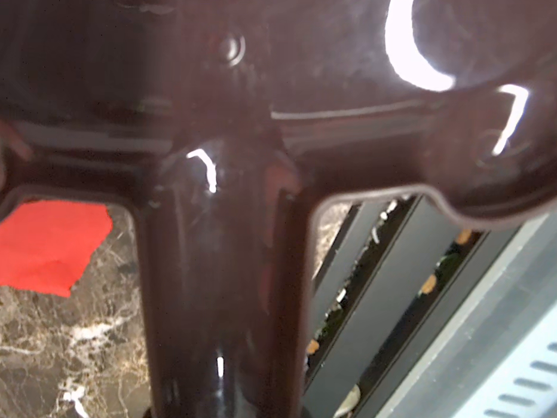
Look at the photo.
| the spot at pixel (x=529, y=329) vs the spot at pixel (x=113, y=241) closest | The spot at pixel (x=113, y=241). |
| closest between the spot at pixel (x=513, y=240) and the spot at pixel (x=347, y=363) | The spot at pixel (x=513, y=240). |
| estimated depth of the spot at pixel (x=16, y=401) | 7.6 inches. |
